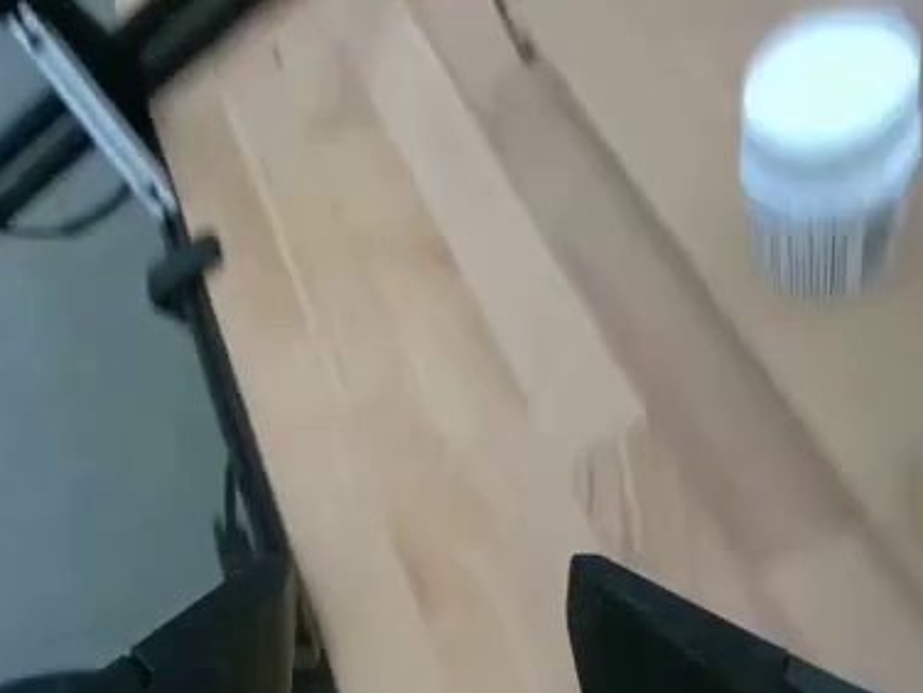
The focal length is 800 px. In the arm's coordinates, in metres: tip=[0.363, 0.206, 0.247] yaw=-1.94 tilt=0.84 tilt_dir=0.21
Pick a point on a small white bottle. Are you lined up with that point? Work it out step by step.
Small white bottle: pixel (830, 89)
Where the gripper would land if lowered straight down: (725, 669)
Gap right in the image ~ 0.066 m
Gap up in the image ~ 0.147 m
Image right, in the arm's axes = (cos(yaw), sin(yaw)) = (cos(-1.94), sin(-1.94)) = (-0.361, -0.933)
Image up, in the arm's axes = (-sin(yaw), cos(yaw)) = (0.933, -0.361)
Move = gap right * image right + gap up * image up = 0.066 * (-0.361, -0.933) + 0.147 * (0.933, -0.361) = (0.113, -0.115) m
Target = tip + move = (0.363, 0.206) + (0.113, -0.115) = (0.476, 0.091) m
Distance to move = sqrt(0.113**2 + (-0.115)**2) = 0.161 m
Lined up (within 0.02 m)? 0.161 >= 0.02, so no
